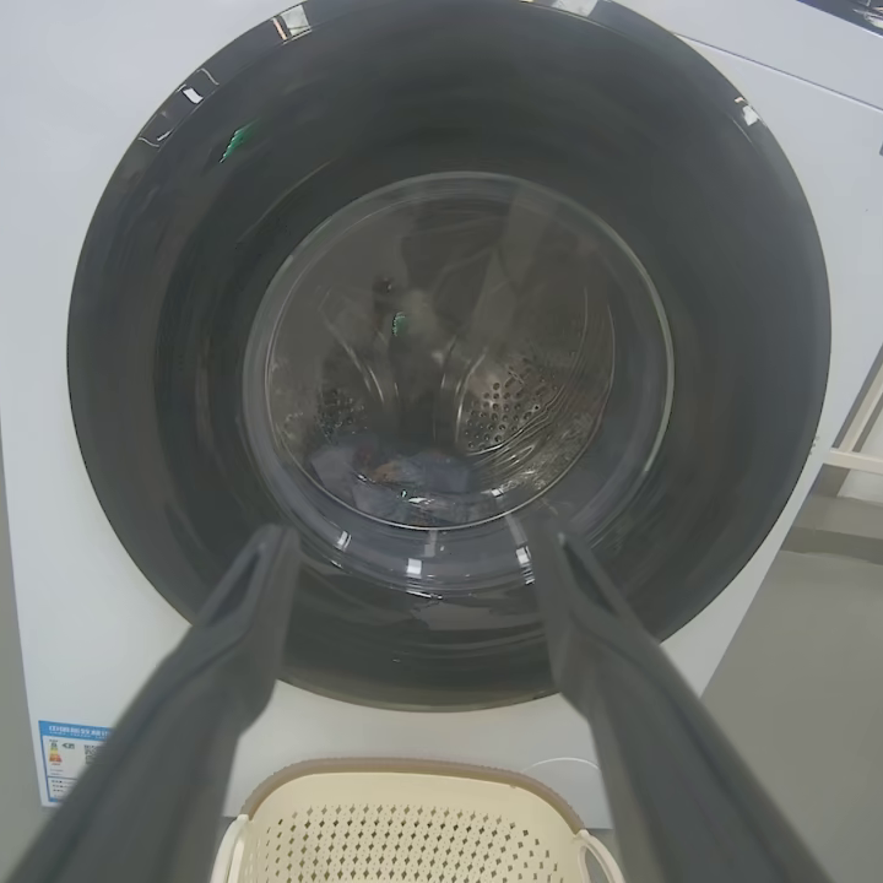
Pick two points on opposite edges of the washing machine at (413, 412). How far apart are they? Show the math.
Real size ≈ 60.2 cm
Edges: (1, 412), (845, 412)
Size in pixels = 845 - 1 = 844 px
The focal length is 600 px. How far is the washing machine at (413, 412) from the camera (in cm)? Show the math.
Depth = focal length * real size / size in pixels = 600 * 60.2 / 844 = 42.8 cm
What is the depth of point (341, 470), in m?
0.464
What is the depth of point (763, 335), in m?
0.381
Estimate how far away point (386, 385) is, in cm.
43.9
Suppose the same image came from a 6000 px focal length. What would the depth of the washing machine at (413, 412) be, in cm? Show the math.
Depth = focal length * real size / size in pixels = 6000 * 60.2 / 844 = 428.0 cm
